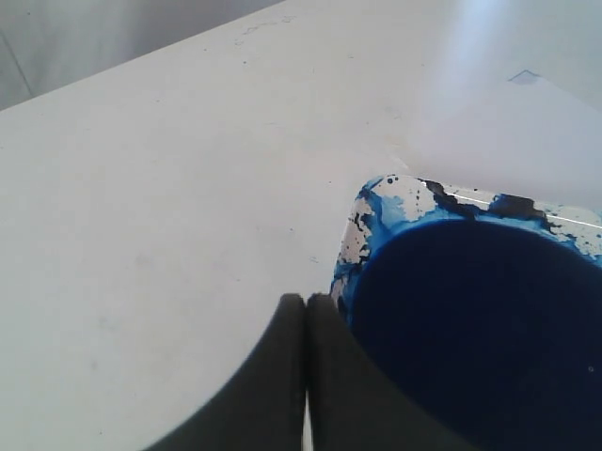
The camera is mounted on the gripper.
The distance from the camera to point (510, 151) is 39.2 centimeters.
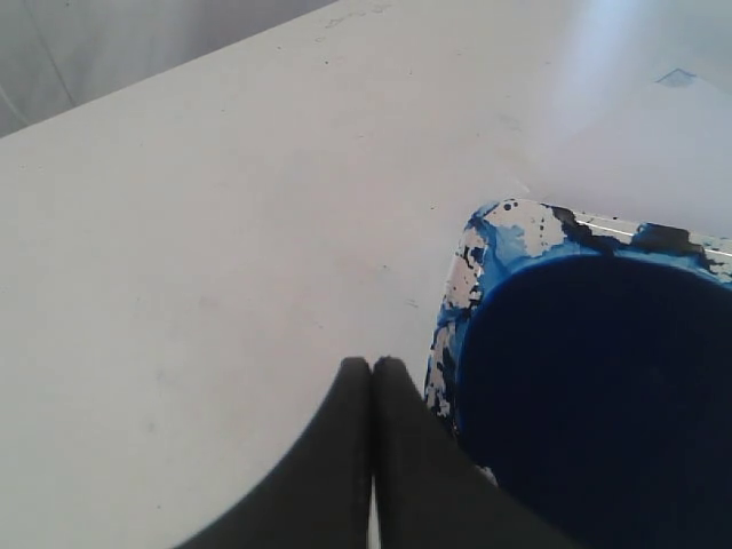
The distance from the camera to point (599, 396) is 27.8 centimeters.
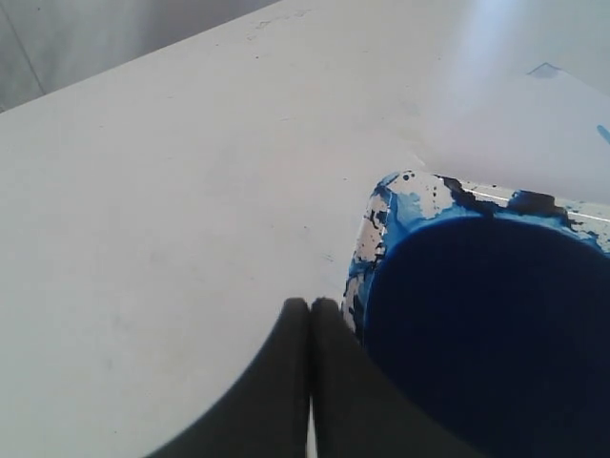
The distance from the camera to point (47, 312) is 29.8 centimeters.
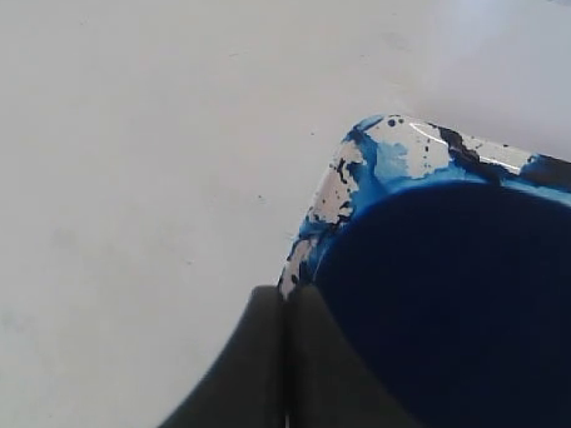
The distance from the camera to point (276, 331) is 9.8 centimeters.
